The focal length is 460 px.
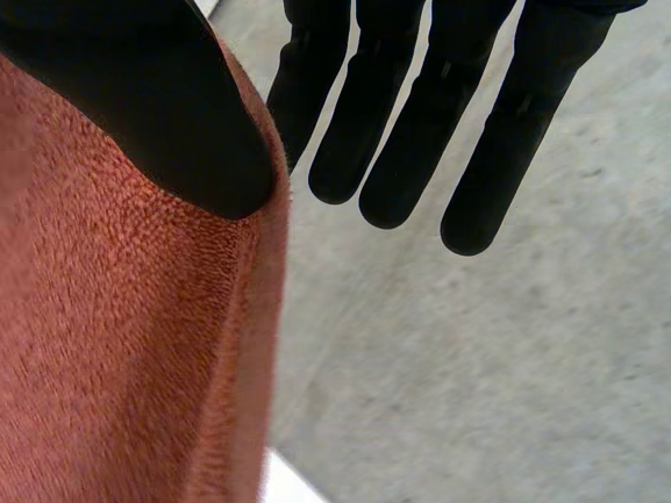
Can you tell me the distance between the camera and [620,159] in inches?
23.03

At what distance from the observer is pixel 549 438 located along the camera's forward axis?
56.4 cm

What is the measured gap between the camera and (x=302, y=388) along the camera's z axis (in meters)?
0.697

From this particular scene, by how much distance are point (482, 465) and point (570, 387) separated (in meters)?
0.148

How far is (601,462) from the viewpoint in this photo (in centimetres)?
54.0

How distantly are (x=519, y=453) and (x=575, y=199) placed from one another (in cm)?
33.1

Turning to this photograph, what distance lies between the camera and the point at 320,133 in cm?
75.7

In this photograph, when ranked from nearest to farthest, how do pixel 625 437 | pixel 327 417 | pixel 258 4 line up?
1. pixel 625 437
2. pixel 327 417
3. pixel 258 4

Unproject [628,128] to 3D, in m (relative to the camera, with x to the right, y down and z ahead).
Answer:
(0.377, -0.159, 0.588)

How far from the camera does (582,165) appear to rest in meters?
0.601

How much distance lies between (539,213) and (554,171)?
2.37 inches

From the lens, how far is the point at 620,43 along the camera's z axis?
1.995 feet

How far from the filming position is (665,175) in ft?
1.848

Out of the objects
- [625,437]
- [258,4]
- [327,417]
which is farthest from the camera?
[258,4]

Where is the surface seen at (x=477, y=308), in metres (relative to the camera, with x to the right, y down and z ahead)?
(0.190, 0.076, 0.621)

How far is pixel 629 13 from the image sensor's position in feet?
2.002

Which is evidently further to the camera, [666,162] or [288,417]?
[288,417]

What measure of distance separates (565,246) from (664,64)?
0.872ft

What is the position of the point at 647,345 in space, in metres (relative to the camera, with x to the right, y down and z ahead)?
(0.365, 0.110, 0.542)

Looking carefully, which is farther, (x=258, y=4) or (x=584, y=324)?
(x=258, y=4)

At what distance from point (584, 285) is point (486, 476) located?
0.270m

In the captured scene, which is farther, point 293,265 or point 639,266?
point 293,265

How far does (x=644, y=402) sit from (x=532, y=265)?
0.648ft
